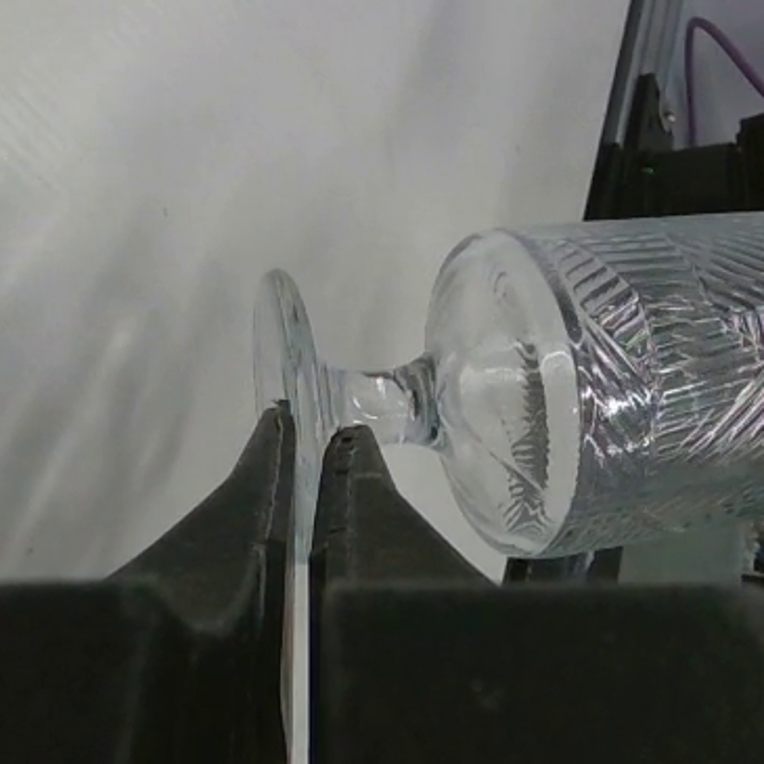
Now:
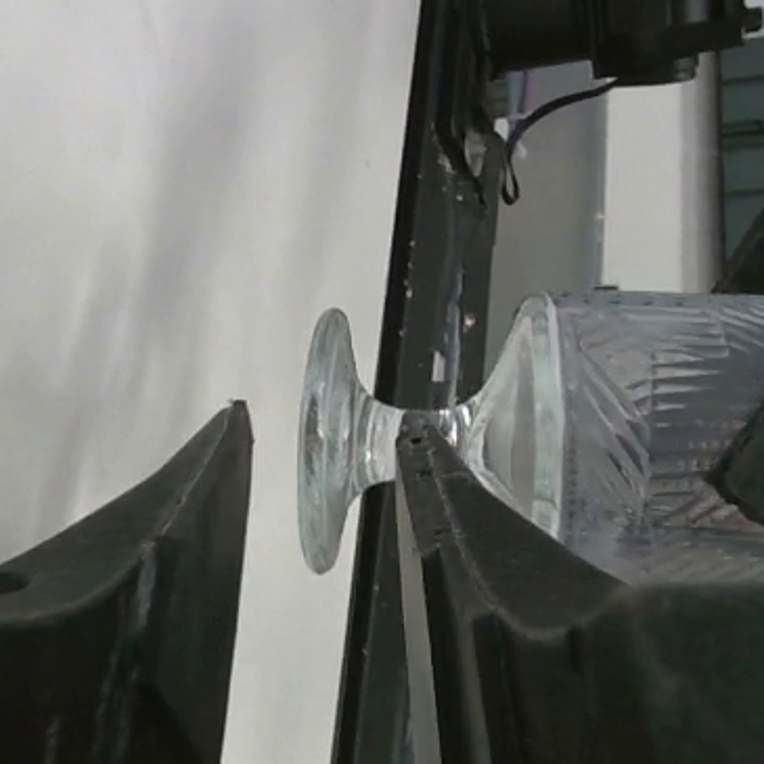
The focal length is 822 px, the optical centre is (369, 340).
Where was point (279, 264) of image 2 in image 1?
hidden
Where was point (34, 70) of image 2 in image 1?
[311, 153]
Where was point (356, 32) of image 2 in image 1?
[533, 186]
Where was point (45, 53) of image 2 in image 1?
[318, 144]
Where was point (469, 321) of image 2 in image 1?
hidden
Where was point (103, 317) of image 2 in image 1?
[327, 334]
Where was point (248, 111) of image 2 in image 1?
[444, 222]
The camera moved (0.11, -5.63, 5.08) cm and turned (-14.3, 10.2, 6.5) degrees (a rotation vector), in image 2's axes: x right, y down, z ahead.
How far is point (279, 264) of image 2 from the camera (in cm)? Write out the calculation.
Same point in image 1: hidden, so can't triangulate
Estimated depth ≈ 27.9 cm
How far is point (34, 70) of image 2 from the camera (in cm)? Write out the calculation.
Same point in image 1: (311, 153)
Lens distortion: small
Without the rotation = (311, 153) rotated by (14.3, -10.2, -6.5) degrees = (110, -74)
Shift in y = -74 − 70 = -144 px
Pixels from centre = -74 − 340 = -414 px
Depth = (focal length × move down − pixels from centre × move ahead) ÷ shift = (822 × (-5.63) − (-414) × 5.08) ÷ (-144) = (-4627.86 − (-2103.12)) ÷ (-144) = -2524.74 ÷ (-144) = 17.5 cm
